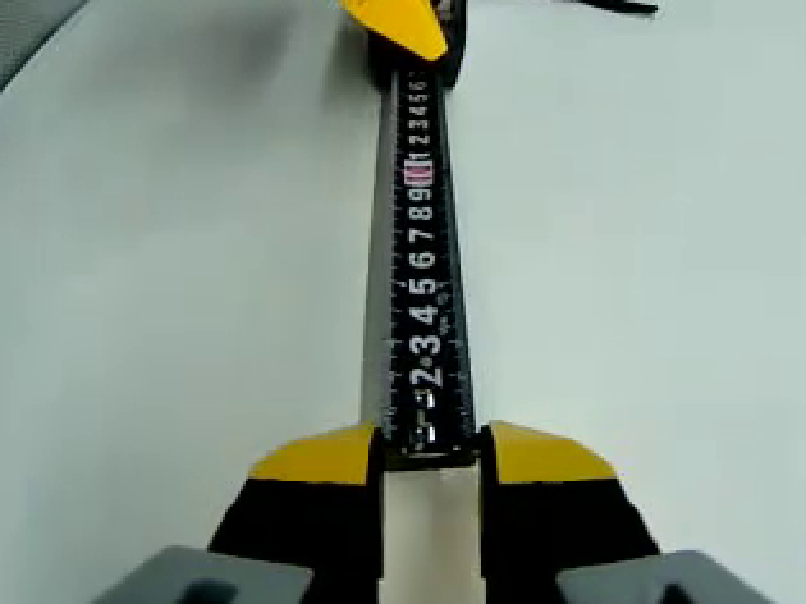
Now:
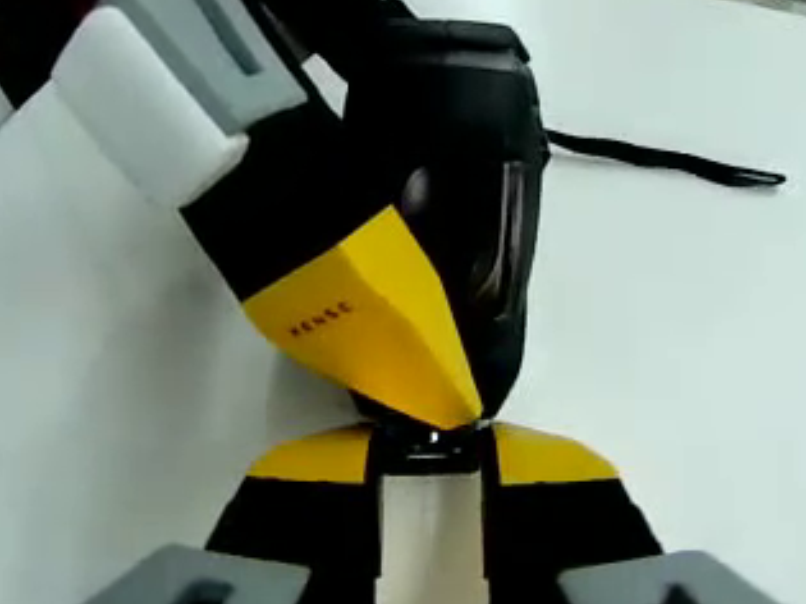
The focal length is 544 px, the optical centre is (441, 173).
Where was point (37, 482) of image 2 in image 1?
[166, 154]
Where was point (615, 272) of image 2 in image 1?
[526, 48]
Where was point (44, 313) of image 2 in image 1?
[161, 81]
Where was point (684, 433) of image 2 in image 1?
[563, 117]
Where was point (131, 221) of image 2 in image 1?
[215, 33]
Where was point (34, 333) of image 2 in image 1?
[155, 91]
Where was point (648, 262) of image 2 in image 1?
[549, 45]
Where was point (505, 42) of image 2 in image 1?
out of view
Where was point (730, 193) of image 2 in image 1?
[616, 19]
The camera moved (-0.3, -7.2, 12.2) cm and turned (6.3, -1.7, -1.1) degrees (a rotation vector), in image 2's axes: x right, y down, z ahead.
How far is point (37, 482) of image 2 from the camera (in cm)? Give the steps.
In image 1: (166, 154)
Lens distortion: too large to triangulate
Depth: about 10.1 cm
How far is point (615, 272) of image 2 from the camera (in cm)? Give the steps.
In image 1: (526, 48)
Lens distortion: too large to triangulate
Depth: about 18.4 cm
